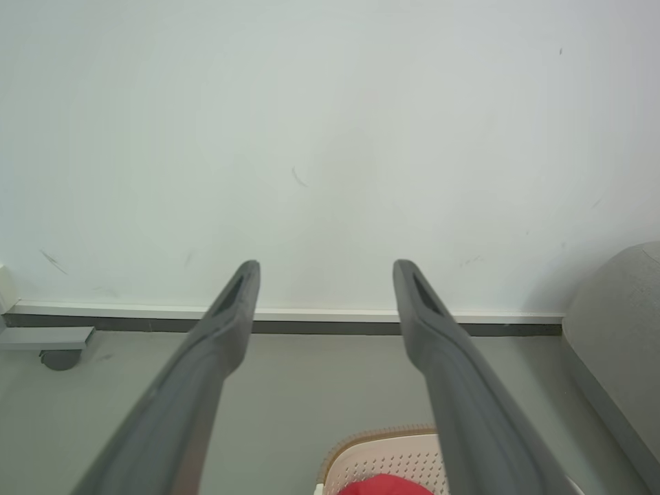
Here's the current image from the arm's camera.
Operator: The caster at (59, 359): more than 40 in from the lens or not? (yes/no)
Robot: No.
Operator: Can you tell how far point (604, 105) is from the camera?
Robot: I'd estimate 0.556 m.
